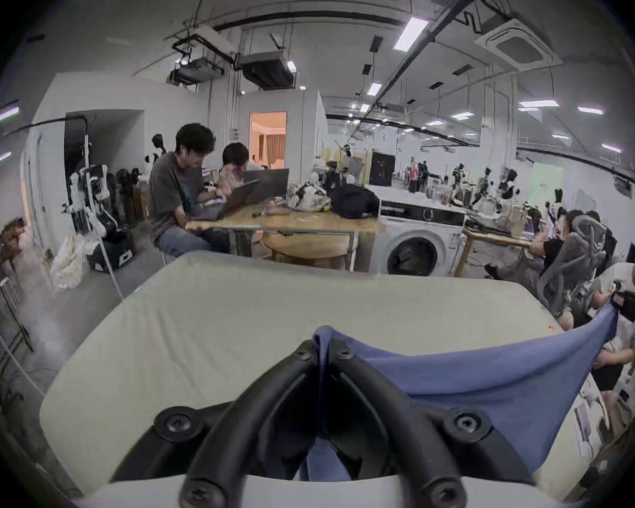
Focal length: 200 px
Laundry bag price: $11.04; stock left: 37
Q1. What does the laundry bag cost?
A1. It costs $11.04.

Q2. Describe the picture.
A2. A black gripper holds blue cloth over a pale padded surface in a large, busy indoor workspace, with people at laptops and a front-loading machine behind.

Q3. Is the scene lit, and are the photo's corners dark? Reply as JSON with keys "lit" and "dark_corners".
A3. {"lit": true, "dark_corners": true}

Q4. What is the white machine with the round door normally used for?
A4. It is normally used for washing clothes and other laundry.

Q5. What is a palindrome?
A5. A palindrome is a word or phrase that reads the same forwards and backwards, such as "level".

Q6. The grey-green bed located at column 237, row 329 or the spot at pixel column 260, row 306: which one is nearer the camera?
A6. The closer one is the grey-green bed located at column 237, row 329.

